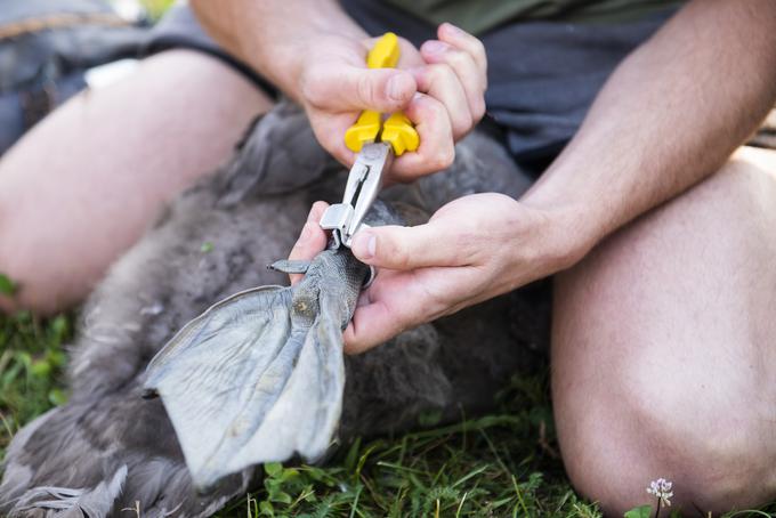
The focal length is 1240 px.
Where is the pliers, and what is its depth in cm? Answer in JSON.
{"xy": [370, 153], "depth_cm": 91.8}
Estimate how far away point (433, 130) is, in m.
0.926
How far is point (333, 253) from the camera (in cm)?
85.1
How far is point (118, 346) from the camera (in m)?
1.007
